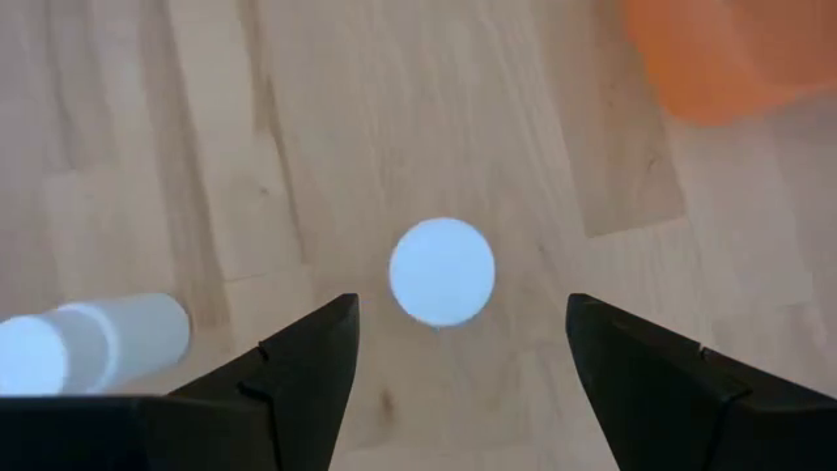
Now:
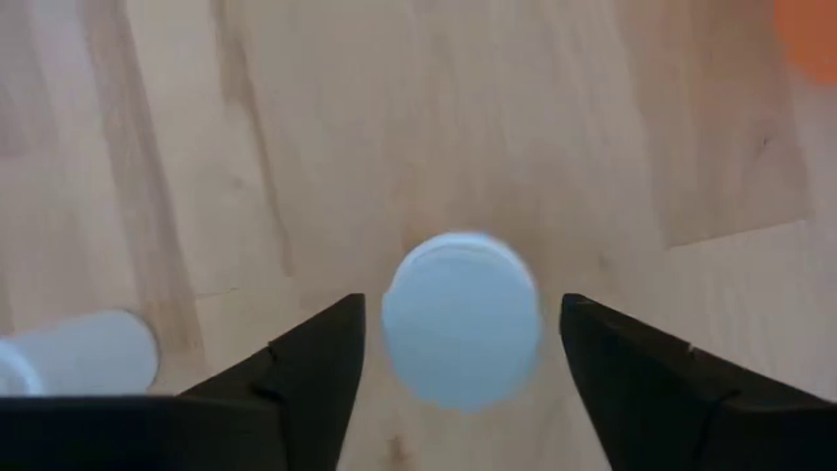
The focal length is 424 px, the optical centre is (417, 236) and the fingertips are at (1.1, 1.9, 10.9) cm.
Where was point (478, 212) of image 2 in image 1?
[450, 211]
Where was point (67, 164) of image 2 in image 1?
[123, 175]
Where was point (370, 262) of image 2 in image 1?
[367, 253]
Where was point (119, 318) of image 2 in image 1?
[159, 300]
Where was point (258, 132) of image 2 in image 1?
[282, 153]
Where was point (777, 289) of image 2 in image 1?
[670, 270]
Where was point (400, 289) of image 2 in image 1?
[395, 265]
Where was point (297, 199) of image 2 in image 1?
[311, 204]
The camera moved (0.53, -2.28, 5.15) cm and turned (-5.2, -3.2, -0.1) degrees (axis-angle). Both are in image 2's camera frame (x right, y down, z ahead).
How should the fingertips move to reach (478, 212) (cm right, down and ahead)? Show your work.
In image 1: (450, 211)
Lens distortion: small
Corrected for the turn = (450, 211) rotated by (5.2, 3.2, 0.1) degrees = (474, 172)
Disparity in y = 172 - 212 = -40 px
Pixels from centre = 172 - 236 = -64 px
Depth = (focal length * move down - pixels from centre * move ahead) / disparity = (424 * (-2.28) - (-64) * 5.15) / (-40) = (-966.72 - (-329.6)) / (-40) = -637.12 / (-40) = 15.9 cm
Right of the camera = (x - centre x) * depth / focal length = (478 - 417) * 15.9 / 424 = 2.3 cm
Down from the camera = (y - centre y) * depth / focal length = (212 - 236) * 15.9 / 424 = -0.9 cm
From the fingertips = (right, down, depth) - fingertips = (2.3, -0.9, 15.9) - (1.1, 1.9, 10.9) = (1.2, -2.8, 5.0) cm
Would closing now pinch that exact spot? no
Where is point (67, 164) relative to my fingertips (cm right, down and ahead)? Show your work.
In image 1: (123, 175)
Lens distortion: small
Corrected for the turn = (123, 175) rotated by (5.2, 3.2, 0.1) degrees = (152, 138)
Disparity in x = 152 - 67 = 85 px
Pixels from centre = 152 - 417 = -265 px
Depth = (focal length * move right - pixels from centre * move ahead) / disparity = (424 * 0.53 - (-265) * 5.15) / 85 = (224.72 - (-1364.75)) / 85 = 1589.47 / 85 = 18.7 cm
Right of the camera ≈ -15.7 cm
Down from the camera ≈ -3.2 cm
From the fingertips = (right, down, depth) - fingertips = (-15.7, -3.2, 18.7) - (1.1, 1.9, 10.9) = (-16.8, -5.1, 7.8) cm
Would closing now pinch that exact spot? no
